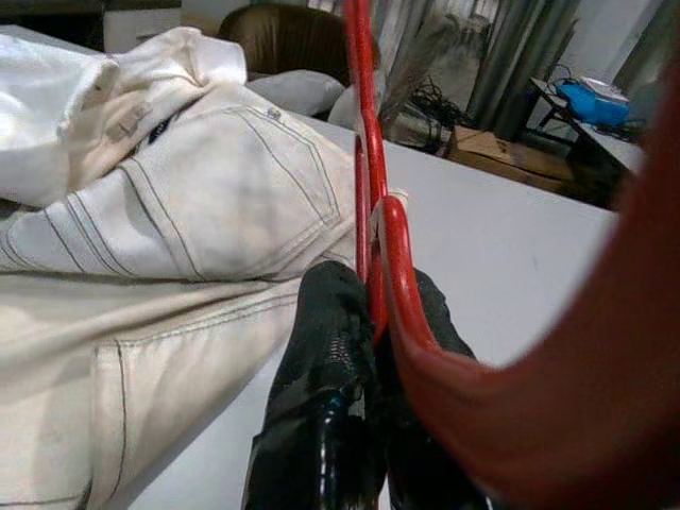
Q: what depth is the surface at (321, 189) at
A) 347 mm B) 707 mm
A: A)
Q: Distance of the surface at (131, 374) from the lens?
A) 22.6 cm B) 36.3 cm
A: A)
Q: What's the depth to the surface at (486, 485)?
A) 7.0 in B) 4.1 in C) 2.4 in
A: C)
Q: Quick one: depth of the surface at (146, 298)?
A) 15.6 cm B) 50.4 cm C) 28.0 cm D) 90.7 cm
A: C)
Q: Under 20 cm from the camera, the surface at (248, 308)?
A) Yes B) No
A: B)
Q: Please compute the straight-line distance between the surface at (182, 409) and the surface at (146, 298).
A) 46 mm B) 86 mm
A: B)
